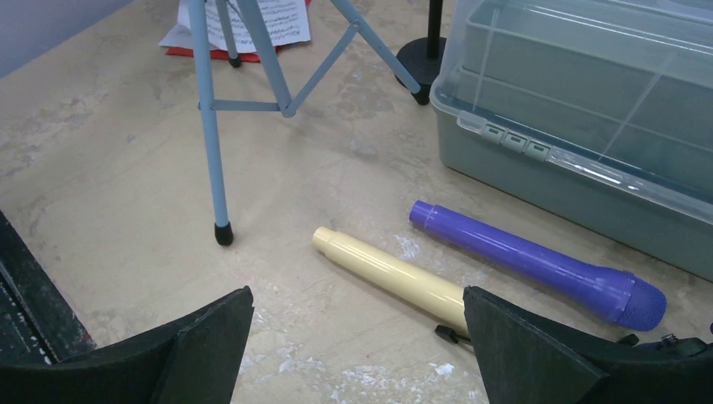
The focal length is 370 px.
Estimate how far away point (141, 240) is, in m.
0.434
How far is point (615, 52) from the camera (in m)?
0.236
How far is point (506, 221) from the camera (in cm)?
39.5
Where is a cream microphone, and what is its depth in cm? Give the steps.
Location: (429, 292)
Opposite edges: (387, 290), (403, 262)
Span in pixels = √((403 - 387)² + (290 - 262)²) = 32 px
Physical span ≈ 3.1 cm
Distance = focal length · physical span / span in pixels = 370 · 3.1 / 32 = 35.8 cm
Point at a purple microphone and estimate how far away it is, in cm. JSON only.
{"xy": [625, 300], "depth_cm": 30.1}
